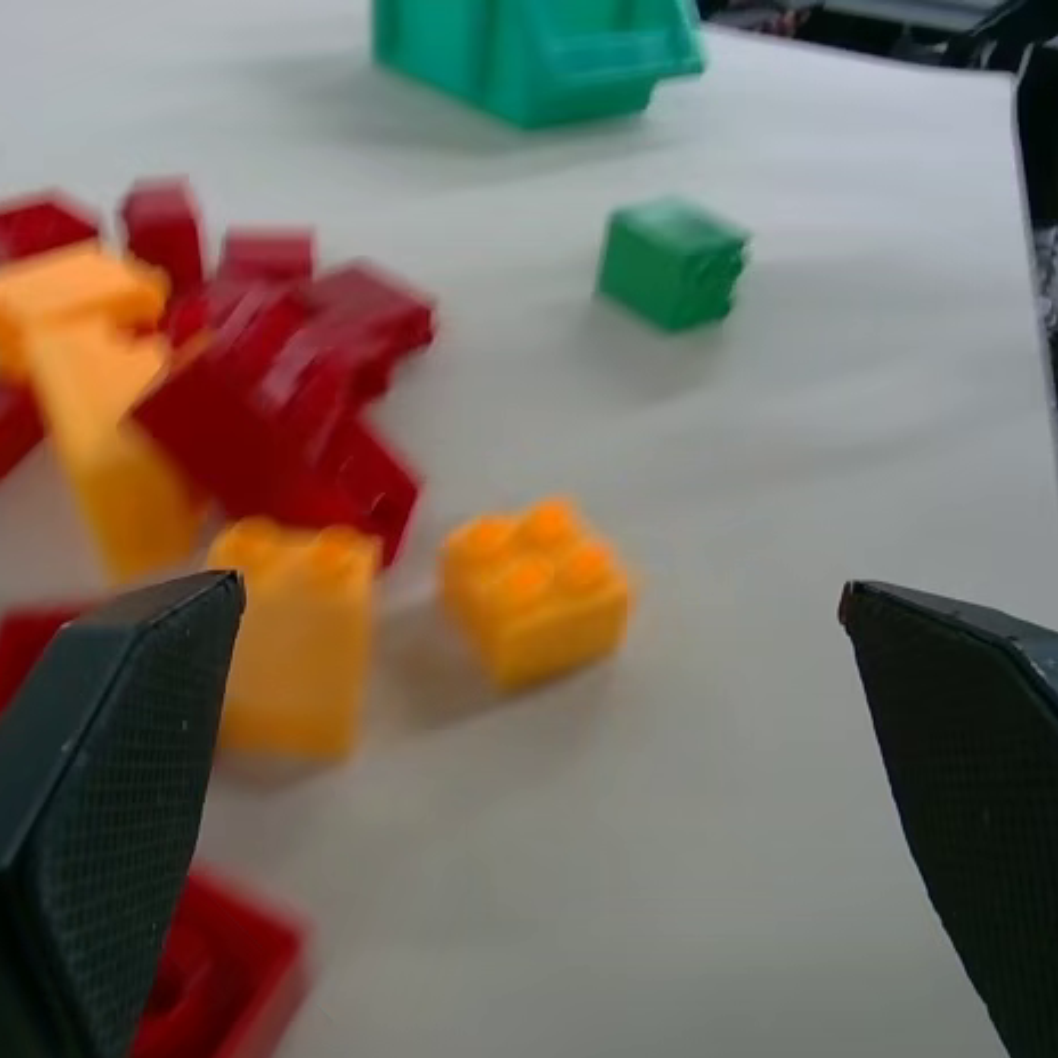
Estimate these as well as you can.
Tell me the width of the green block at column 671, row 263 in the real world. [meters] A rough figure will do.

~0.05 meters.

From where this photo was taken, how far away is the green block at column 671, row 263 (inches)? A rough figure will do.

~12 inches.

